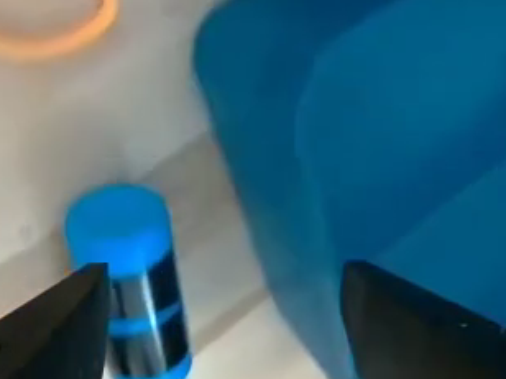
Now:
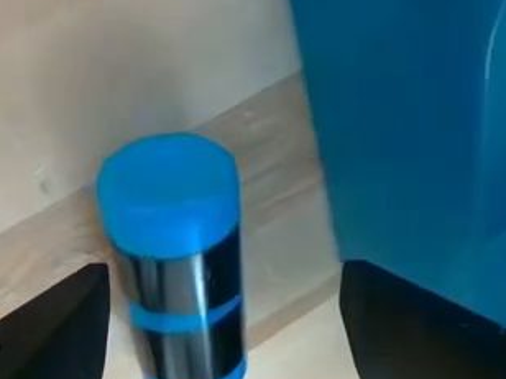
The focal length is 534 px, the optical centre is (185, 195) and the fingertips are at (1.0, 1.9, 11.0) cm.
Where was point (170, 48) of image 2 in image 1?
[111, 124]
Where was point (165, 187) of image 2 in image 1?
[113, 227]
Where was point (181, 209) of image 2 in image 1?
[126, 242]
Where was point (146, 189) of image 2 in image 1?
[100, 229]
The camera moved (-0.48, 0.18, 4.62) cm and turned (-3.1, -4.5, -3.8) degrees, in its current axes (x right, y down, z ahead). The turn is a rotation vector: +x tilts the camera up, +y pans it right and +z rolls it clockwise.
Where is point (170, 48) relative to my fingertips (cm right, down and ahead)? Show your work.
In image 1: (111, 124)
Lens distortion: small
Corrected for the turn = (111, 124) rotated by (3.1, 4.5, 3.8) degrees = (159, 92)
Parallax in y = 92 - 48 = 44 px
Pixels from centre = 92 - 195 = -103 px
Depth = (focal length · move down - pixels from centre · move ahead) / parallax = (534 · 0.18 - (-103) · 4.62) / 44 = (96.12 - (-475.86)) / 44 = 571.98 / 44 = 13.0 cm
Right of the camera = (x - centre x) · depth / focal length = (170 - 185) · 13.0 / 534 = -0.4 cm
Down from the camera = (y - centre y) · depth / focal length = (48 - 195) · 13.0 / 534 = -3.6 cm
From the fingertips = (right, down, depth) - fingertips = (-0.4, -3.6, 13.0) - (1.0, 1.9, 11.0) = (-1.4, -5.5, 2.0) cm
If I closed now, would that point be between the fingertips? no
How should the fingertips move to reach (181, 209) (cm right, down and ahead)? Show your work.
In image 1: (126, 242)
Lens distortion: small
Corrected for the turn = (126, 242) rotated by (3.1, 4.5, 3.8) degrees = (166, 210)
Parallax in x = 166 - 181 = -15 px
Pixels from centre = 166 - 185 = -19 px
Depth = (focal length · move right - pixels from centre · move ahead) / parallax = (534 · (-0.48) - (-19) · 4.62) / (-15) = (-256.32 - (-87.78)) / (-15) = -168.54 / (-15) = 11.2 cm
Right of the camera = (x - centre x) · depth / focal length = (181 - 185) · 11.2 / 534 = -0.1 cm
Down from the camera = (y - centre y) · depth / focal length = (209 - 195) · 11.2 / 534 = 0.3 cm
From the fingertips = (right, down, depth) - fingertips = (-0.1, 0.3, 11.2) - (1.0, 1.9, 11.0) = (-1.1, -1.6, 0.2) cm
If I closed now, would that point be between the fingertips? maybe
